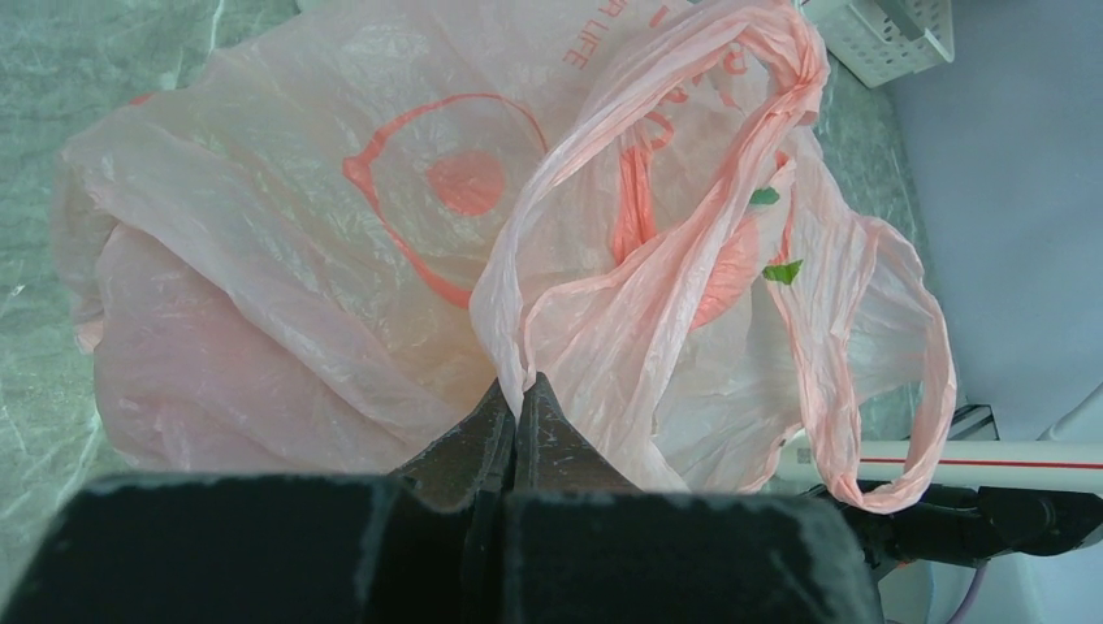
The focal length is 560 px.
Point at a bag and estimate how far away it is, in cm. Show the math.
Pixel: (438, 185)
Opposite edges: (54, 209), (918, 260)
Span in the image = √((918 - 54)² + (260 - 209)²) = 866 px
Actual span ≈ 35.3 cm
Distance from the camera = focal length · actual span / span in the image = 560 · 35.3 / 866 = 22.8 cm
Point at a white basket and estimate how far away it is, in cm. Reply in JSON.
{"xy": [870, 46], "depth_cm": 56.9}
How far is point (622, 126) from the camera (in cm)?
14.3
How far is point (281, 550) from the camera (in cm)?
3.1
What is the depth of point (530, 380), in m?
0.130
